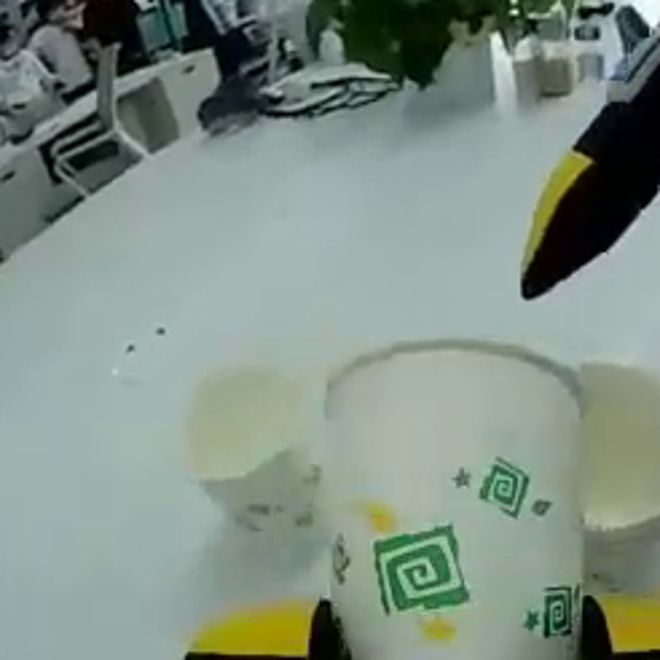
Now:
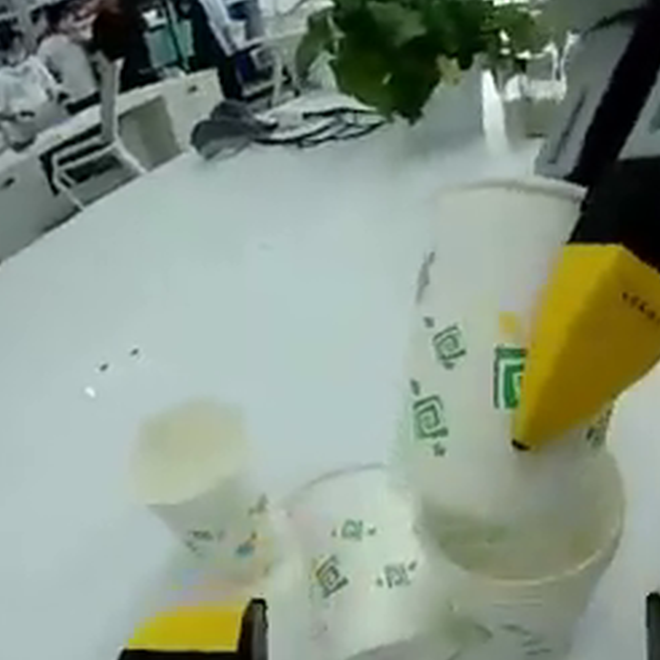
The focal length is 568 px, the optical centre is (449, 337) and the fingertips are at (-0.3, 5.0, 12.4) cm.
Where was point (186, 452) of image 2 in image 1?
[239, 422]
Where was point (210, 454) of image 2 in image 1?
[266, 423]
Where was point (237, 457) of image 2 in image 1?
[295, 423]
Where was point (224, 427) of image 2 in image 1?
[277, 394]
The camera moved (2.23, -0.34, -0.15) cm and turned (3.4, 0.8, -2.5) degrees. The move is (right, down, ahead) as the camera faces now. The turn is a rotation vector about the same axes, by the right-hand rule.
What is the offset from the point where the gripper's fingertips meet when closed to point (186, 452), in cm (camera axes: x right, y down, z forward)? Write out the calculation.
Same point in image 1: (239, 422)
Lens distortion: too large to triangulate
Depth by eye ≈ 25.0 cm
Right of the camera ≈ -12.7 cm
Down from the camera ≈ 5.5 cm
From the fingertips = (right, down, depth) - fingertips = (-12.7, 5.5, 25.0) - (-0.3, 5.0, 12.4) = (-12.4, 0.5, 12.6) cm
Between the fingers? no
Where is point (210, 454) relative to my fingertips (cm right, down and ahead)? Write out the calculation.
Same point in image 1: (266, 423)
Lens distortion: too large to triangulate
Depth by eye ≈ 24.7 cm
Right of the camera ≈ -11.2 cm
Down from the camera ≈ 5.5 cm
From the fingertips = (right, down, depth) - fingertips = (-11.2, 5.5, 24.7) - (-0.3, 5.0, 12.4) = (-10.9, 0.5, 12.3) cm
Between the fingers? no
